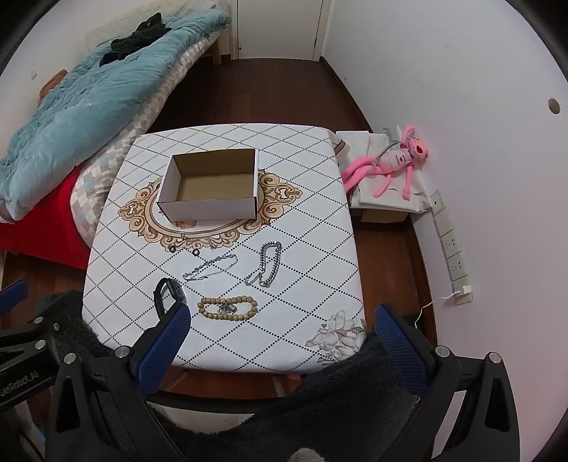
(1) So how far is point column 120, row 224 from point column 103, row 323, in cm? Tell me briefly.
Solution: The distance separating point column 120, row 224 and point column 103, row 323 is roughly 21.1 cm.
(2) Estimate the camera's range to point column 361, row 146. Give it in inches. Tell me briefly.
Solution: From the lens, point column 361, row 146 is about 33.4 in away.
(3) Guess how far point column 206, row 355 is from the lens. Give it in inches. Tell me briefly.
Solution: The estimated depth of point column 206, row 355 from the camera is 11.8 in.
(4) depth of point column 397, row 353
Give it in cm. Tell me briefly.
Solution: The range from the camera to point column 397, row 353 is 8.0 cm.
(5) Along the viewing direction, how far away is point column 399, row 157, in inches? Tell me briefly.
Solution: Point column 399, row 157 sits 29.0 in from the camera.
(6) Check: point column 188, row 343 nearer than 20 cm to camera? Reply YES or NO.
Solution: NO
